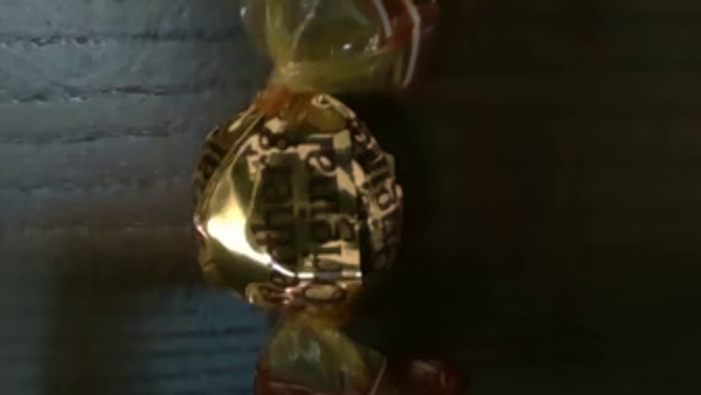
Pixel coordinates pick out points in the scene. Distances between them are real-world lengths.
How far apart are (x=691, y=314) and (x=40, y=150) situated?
0.09 meters

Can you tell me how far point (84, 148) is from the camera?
82 millimetres

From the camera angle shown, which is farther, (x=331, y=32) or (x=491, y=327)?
(x=491, y=327)

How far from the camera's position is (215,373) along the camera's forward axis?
93 millimetres

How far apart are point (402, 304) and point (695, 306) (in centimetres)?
4.1

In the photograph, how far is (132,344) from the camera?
9.1 centimetres

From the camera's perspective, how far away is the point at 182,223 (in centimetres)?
8.5

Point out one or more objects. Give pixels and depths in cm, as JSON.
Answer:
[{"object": "wrapped gold candy", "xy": [302, 202], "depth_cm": 7.1}]

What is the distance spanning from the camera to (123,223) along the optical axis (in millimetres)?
85

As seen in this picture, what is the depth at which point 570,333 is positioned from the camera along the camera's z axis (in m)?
0.09

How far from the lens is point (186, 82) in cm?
8.0

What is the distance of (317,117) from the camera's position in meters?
0.07

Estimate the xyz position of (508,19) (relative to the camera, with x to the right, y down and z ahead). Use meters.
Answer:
(0.018, -0.020, 0.079)

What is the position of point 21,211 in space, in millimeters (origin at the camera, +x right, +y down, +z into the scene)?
(-40, 2, 84)

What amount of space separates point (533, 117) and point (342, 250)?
3.0 centimetres
